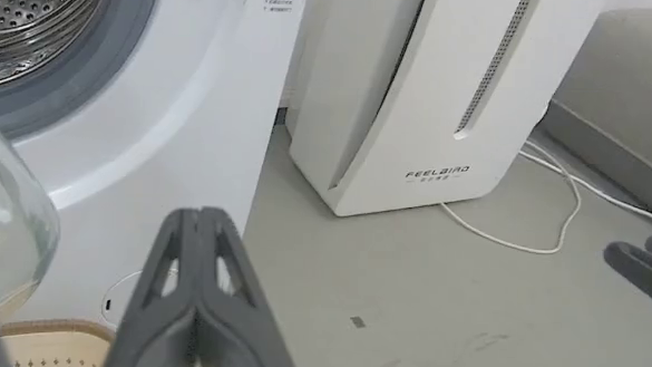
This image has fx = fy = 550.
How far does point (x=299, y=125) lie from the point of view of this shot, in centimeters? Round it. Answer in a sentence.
Point (x=299, y=125) appears at a camera distance of 108 centimetres.
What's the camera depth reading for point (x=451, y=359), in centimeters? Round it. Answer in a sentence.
The z-distance from the camera to point (x=451, y=359) is 83 centimetres.
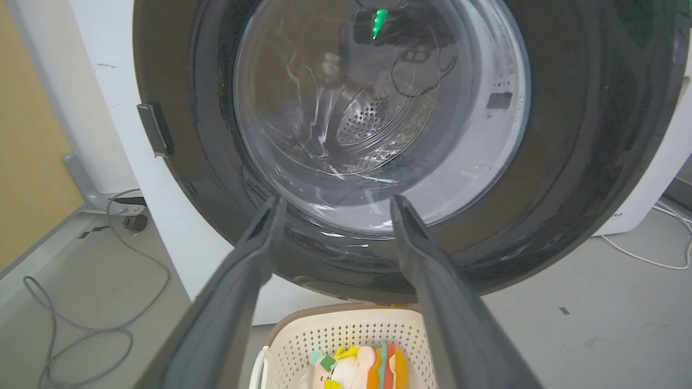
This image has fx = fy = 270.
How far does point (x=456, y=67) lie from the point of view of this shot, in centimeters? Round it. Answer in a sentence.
Point (x=456, y=67) appears at a camera distance of 35 centimetres.
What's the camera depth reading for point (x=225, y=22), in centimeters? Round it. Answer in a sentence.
The z-distance from the camera to point (x=225, y=22) is 27 centimetres.
